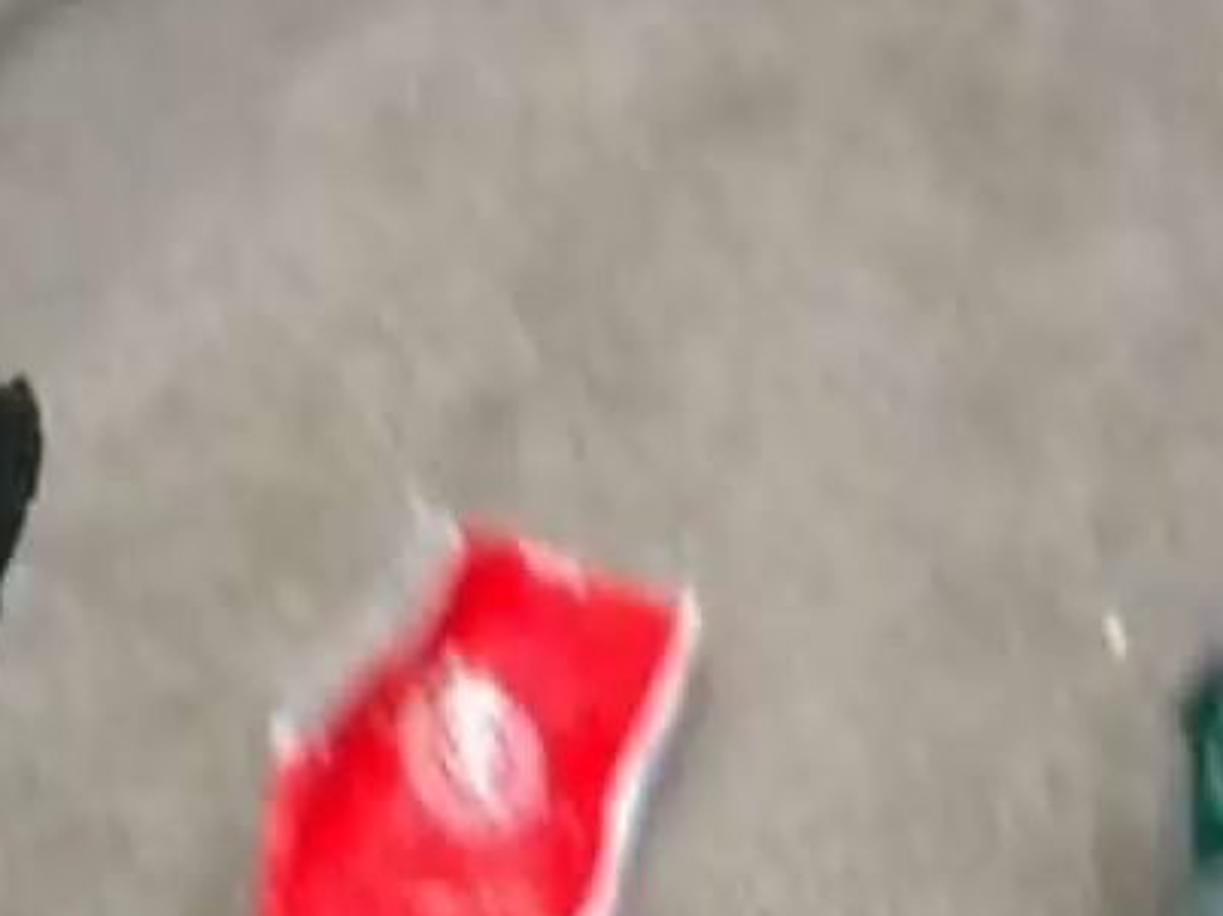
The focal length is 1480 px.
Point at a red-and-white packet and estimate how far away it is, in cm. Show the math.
Location: (453, 811)
Edge pixels: (267, 795), (613, 906)
Span in the image = √((613 − 267)² + (906 − 795)²) = 363 px
Actual span ≈ 9.5 cm
Distance = focal length × actual span / span in the image = 1480 × 9.5 / 363 = 38.7 cm
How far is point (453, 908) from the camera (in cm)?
38.3
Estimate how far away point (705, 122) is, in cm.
69.1
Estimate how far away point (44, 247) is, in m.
0.666
